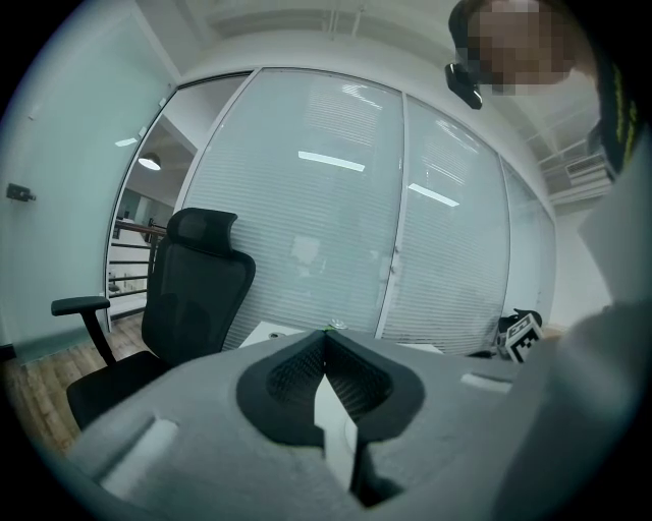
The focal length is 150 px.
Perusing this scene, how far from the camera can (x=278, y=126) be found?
0.652m

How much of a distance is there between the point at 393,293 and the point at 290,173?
0.735 m

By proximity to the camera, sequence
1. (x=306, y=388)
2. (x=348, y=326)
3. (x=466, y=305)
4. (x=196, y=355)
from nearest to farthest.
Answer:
(x=306, y=388)
(x=196, y=355)
(x=348, y=326)
(x=466, y=305)

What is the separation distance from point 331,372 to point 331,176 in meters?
0.732

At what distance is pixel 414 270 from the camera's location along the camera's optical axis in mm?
681

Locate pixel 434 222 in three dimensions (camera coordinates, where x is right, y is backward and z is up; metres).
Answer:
(0.567, -0.699, 0.181)

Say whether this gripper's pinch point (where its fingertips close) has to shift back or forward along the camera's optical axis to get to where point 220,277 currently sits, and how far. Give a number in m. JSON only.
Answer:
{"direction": "forward", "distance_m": 0.383}

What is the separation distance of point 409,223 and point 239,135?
997 mm

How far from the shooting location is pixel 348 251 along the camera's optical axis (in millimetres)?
663

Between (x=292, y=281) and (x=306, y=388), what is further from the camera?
(x=292, y=281)

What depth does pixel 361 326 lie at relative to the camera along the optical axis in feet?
2.157

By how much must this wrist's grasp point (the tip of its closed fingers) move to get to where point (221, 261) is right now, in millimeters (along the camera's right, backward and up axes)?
(-398, -398, 38)

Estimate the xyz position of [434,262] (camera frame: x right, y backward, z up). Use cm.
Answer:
(55.3, -69.2, -2.7)

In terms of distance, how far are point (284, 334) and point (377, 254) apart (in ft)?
1.659

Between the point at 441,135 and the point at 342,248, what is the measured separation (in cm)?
107.7

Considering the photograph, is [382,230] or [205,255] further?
[382,230]

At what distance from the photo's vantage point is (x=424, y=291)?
683mm

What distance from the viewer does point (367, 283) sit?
0.665m

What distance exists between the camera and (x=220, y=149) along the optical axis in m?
0.624

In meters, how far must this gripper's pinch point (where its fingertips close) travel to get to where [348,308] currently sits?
0.582

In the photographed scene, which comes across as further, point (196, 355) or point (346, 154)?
point (346, 154)

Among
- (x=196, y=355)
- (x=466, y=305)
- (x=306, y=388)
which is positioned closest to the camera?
(x=306, y=388)

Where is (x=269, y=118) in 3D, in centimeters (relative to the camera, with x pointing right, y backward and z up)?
(-31.5, -64.9, 76.8)

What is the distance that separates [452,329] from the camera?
2.279ft

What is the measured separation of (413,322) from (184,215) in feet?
3.772

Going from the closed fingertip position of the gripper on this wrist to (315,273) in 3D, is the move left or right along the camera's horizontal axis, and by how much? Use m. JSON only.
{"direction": "left", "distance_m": 0.055}

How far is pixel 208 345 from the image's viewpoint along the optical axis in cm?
42.2
